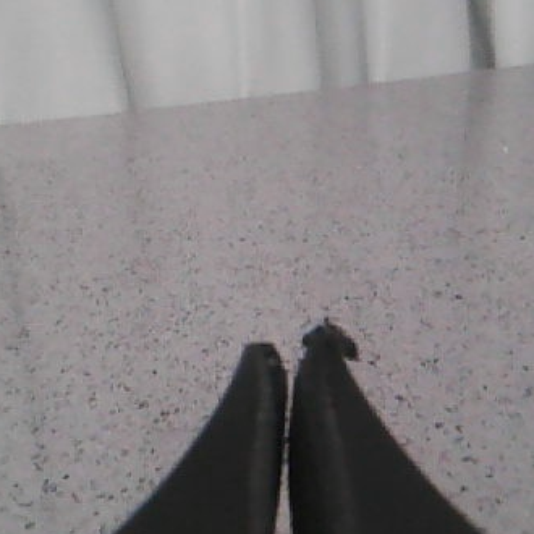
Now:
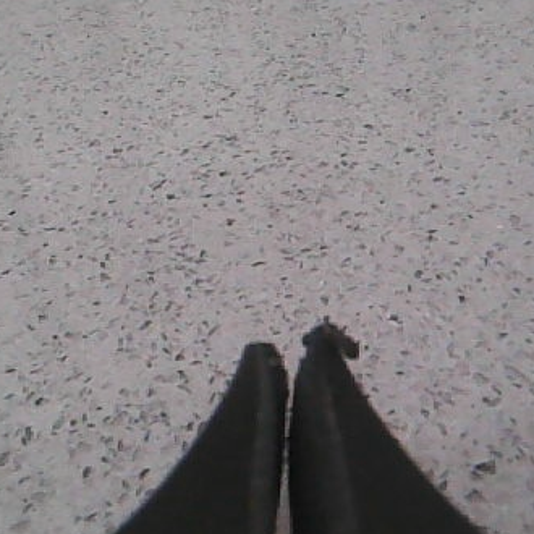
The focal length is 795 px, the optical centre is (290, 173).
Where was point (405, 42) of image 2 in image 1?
[432, 312]
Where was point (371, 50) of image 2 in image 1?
[400, 319]
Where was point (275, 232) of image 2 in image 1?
hidden
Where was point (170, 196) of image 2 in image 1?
hidden
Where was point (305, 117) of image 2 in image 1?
hidden
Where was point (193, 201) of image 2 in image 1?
hidden
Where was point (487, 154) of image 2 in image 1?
[513, 438]
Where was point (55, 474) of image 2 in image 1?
out of view
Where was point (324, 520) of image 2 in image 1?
on the gripper
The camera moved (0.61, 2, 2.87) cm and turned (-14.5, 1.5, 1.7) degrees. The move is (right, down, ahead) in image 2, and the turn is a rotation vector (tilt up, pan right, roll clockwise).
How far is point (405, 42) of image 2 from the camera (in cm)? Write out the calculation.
Same point in image 1: (432, 312)
Lens distortion: small
Corrected for the turn = (432, 312) rotated by (14.5, -1.5, -1.7) degrees = (410, 105)
Parallax in y = 105 - 42 = 63 px
Pixels from centre = 105 - 173 = -68 px
Depth = (focal length × move down - pixels from centre × move ahead) / parallax = (795 × 2 - (-68) × 2.87) / 63 = (1590 - (-195.16)) / 63 = 1785.16 / 63 = 28.3 cm
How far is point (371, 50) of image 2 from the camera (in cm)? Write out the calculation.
Same point in image 1: (400, 319)
Lens distortion: small
Corrected for the turn = (400, 319) rotated by (14.5, -1.5, -1.7) degrees = (379, 113)
Parallax in y = 113 - 50 = 63 px
Pixels from centre = 113 - 173 = -60 px
Depth = (focal length × move down - pixels from centre × move ahead) / parallax = (795 × 2 - (-60) × 2.87) / 63 = (1590 - (-172.2)) / 63 = 1762.2 / 63 = 28.0 cm
